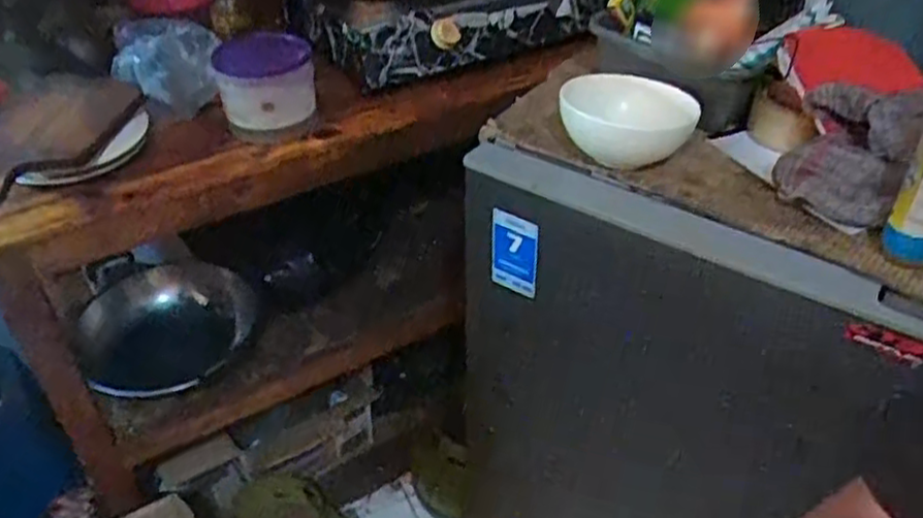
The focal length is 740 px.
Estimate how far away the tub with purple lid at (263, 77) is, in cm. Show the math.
Edges: (211, 72), (314, 72)
True size ≈ 15.3 cm
Apparent size = 314 - 211 = 103 px
Depth = focal length * true size / apparent size = 740 * 15.3 / 103 = 109.9 cm
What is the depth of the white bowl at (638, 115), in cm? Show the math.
Edges: (560, 115), (701, 115)
True size ≈ 15.3 cm
Apparent size = 701 - 560 = 141 px
Depth = focal length * true size / apparent size = 740 * 15.3 / 141 = 80.3 cm
